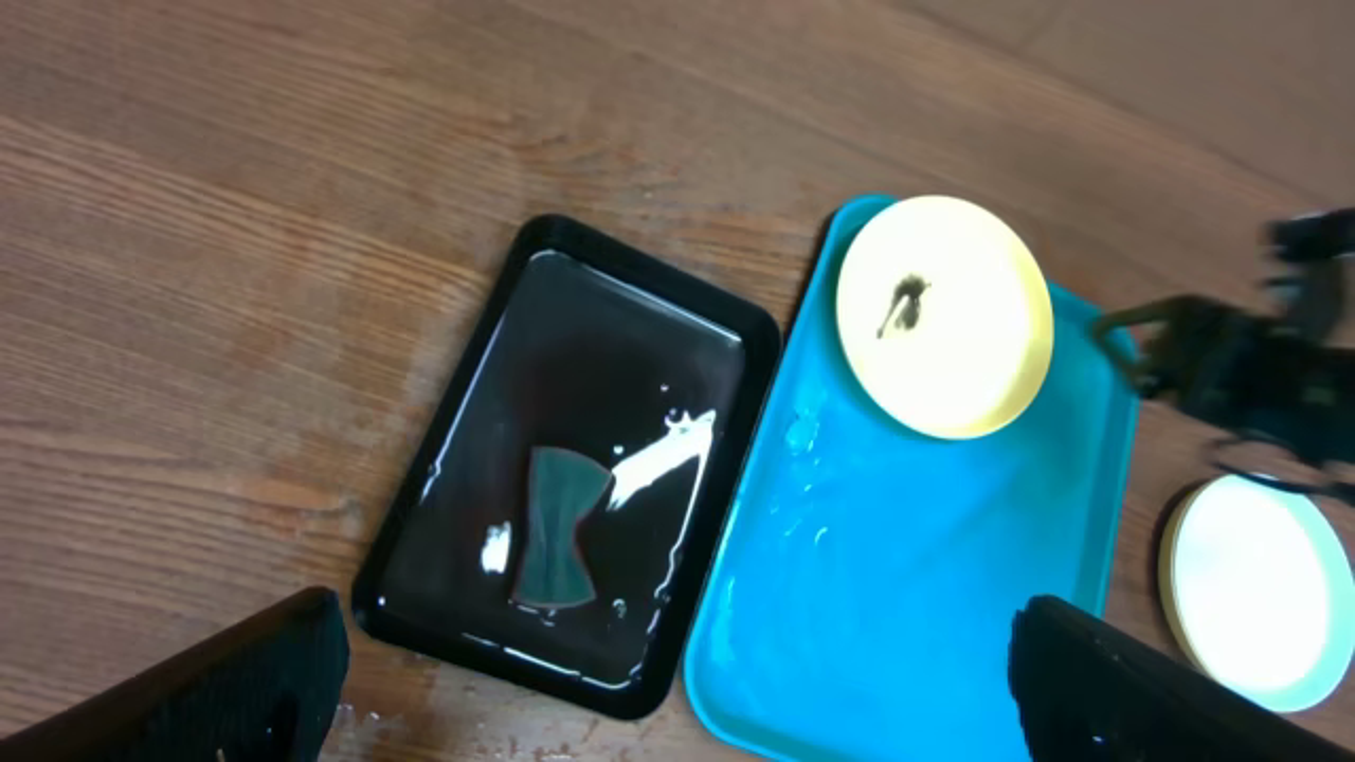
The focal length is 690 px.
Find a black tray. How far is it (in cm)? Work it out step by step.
Position in the image: (615, 350)
Edges: (498, 676), (639, 252)
Size in the image = sqrt((639 - 498)^2 + (676 - 252)^2) = 447 px
True size ≈ 28.5 cm
Depth = focal length * true size / size in the image = 690 * 28.5 / 447 = 44.0 cm
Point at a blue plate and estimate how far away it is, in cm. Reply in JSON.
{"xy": [900, 532], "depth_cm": 49.8}
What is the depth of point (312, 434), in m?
0.406
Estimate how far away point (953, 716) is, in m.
0.479
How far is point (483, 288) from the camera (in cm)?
45.3
